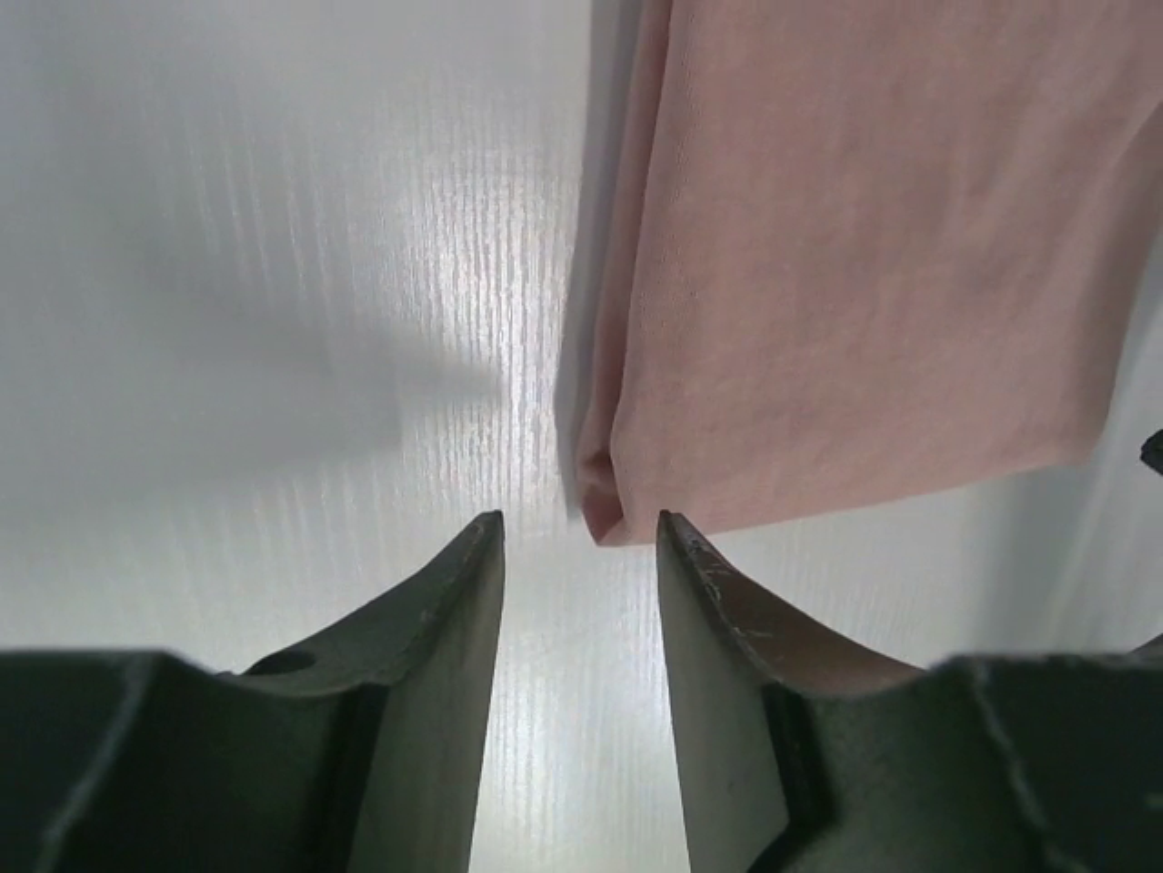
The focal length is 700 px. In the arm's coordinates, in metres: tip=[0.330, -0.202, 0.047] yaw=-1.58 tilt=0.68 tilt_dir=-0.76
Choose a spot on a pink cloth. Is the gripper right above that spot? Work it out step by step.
Pink cloth: at (891, 204)
Where the gripper would land: (511, 464)
Offset right in the picture: about 0.111 m
Offset up in the picture: about 0.058 m
Picture right, in the arm's axes = (cos(yaw), sin(yaw)) = (cos(-1.58), sin(-1.58)) = (-0.009, -1.000)
Picture up, in the arm's axes = (-sin(yaw), cos(yaw)) = (1.000, -0.009)
Move = offset right * picture right + offset up * picture up = 0.111 * (-0.009, -1.000) + 0.058 * (1.000, -0.009) = (0.057, -0.112) m
Target = tip + move = (0.330, -0.202) + (0.057, -0.112) = (0.387, -0.314) m
Distance to move = sqrt(0.057^2 + (-0.112)^2) = 0.126 m
Lined up (within 0.02 m)? 0.126 >= 0.02, so no
